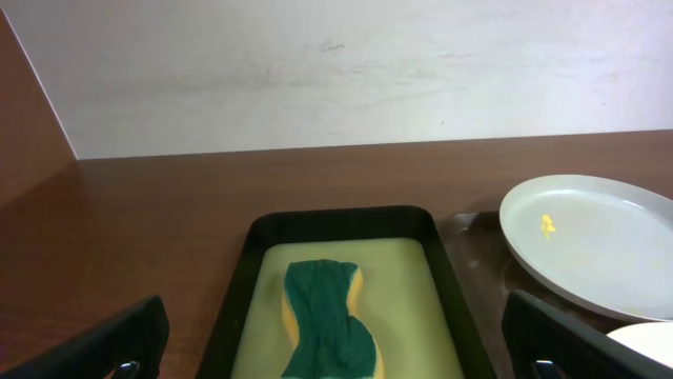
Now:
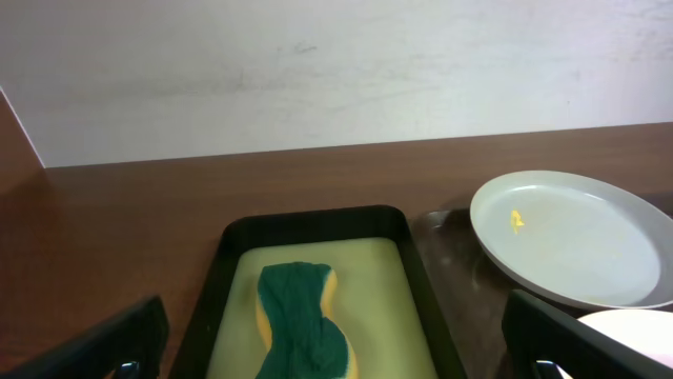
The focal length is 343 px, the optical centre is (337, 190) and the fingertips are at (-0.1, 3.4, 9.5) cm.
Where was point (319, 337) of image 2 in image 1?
[346, 335]
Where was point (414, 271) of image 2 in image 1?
[442, 272]
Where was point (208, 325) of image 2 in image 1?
[236, 319]
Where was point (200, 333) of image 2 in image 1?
[227, 326]
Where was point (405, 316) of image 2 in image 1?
[431, 318]
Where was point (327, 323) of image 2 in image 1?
[354, 322]
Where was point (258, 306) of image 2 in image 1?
[284, 302]
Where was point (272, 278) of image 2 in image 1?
[299, 275]
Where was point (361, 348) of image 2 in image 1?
[387, 348]
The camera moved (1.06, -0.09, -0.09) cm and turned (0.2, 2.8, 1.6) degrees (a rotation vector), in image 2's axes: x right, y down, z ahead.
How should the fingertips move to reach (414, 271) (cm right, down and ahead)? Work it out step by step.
Same point in image 1: (442, 272)
Lens distortion: small
Without the rotation = (442, 272) rotated by (-0.2, -2.8, -1.6) degrees = (426, 269)
Disparity in x = 426 − 414 = 12 px
Pixels from centre = 426 − 337 = 89 px
Depth = (focal length × move right − pixels from centre × move ahead) ÷ disparity = (343 × 1.06 − 89 × (-0.09)) ÷ 12 = (363.58 − (-8.01)) ÷ 12 = 371.59 ÷ 12 = 31.0 cm
Right of the camera = (x − centre x) × depth ÷ focal length = (414 − 337) × 31.0 ÷ 343 = 7.0 cm
Down from the camera = (y − centre y) × depth ÷ focal length = (271 − 190) × 31.0 ÷ 343 = 7.3 cm
From the fingertips = (right, down, depth) − fingertips = (7.0, 7.3, 31.0) − (-0.1, 3.4, 9.5) = (7.1, 3.9, 21.5) cm
Would closing now pinch that exact spot? no
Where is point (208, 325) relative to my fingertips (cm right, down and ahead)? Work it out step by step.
Same point in image 1: (236, 319)
Lens distortion: small
Without the rotation = (236, 319) rotated by (-0.2, -2.8, -1.6) degrees = (221, 325)
Disparity in x = 221 − 208 = 13 px
Pixels from centre = 221 − 337 = -116 px
Depth = (focal length × move right − pixels from centre × move ahead) ÷ disparity = (343 × 1.06 − (-116) × (-0.09)) ÷ 13 = (363.58 − 10.44) ÷ 13 = 353.14 ÷ 13 = 27.2 cm
Right of the camera = (x − centre x) × depth ÷ focal length = (208 − 337) × 27.2 ÷ 343 = -10.2 cm
Down from the camera = (y − centre y) × depth ÷ focal length = (325 − 190) × 27.2 ÷ 343 = 10.7 cm
From the fingertips = (right, down, depth) − fingertips = (-10.2, 10.7, 27.2) − (-0.1, 3.4, 9.5) = (-10.1, 7.3, 17.7) cm
Would closing now pinch that exact spot? no
